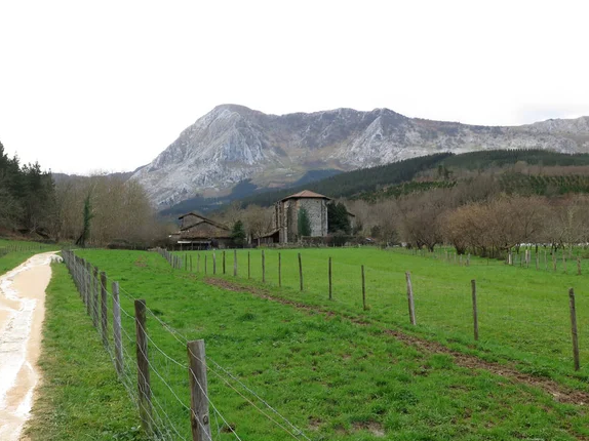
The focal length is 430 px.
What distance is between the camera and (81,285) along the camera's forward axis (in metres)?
17.9

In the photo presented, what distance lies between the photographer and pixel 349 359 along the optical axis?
9.11m

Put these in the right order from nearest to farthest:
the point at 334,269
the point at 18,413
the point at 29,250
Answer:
the point at 18,413, the point at 334,269, the point at 29,250

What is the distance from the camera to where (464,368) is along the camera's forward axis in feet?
28.1

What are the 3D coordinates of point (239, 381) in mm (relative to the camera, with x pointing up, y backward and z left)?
(-2714, -7345, 927)

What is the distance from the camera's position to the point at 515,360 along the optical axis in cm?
929

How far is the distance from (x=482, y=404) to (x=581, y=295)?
55.8ft

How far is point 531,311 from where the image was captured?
16.0 meters

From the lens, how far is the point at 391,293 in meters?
20.2

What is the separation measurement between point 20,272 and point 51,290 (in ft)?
42.7

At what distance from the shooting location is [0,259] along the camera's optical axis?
42.0 metres

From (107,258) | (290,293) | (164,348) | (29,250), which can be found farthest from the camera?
(29,250)

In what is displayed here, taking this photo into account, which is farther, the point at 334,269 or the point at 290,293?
the point at 334,269

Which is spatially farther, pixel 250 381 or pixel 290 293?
pixel 290 293

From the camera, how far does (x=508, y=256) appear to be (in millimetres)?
49056

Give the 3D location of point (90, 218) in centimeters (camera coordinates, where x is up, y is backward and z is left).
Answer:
(25, -7745, 3648)

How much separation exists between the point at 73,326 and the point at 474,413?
10.6 meters

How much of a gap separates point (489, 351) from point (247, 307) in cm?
797

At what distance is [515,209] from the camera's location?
196 ft

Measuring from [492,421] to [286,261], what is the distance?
39378 millimetres

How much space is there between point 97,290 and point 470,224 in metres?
53.1

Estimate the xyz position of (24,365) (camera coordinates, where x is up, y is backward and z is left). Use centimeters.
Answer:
(-292, -870, 544)
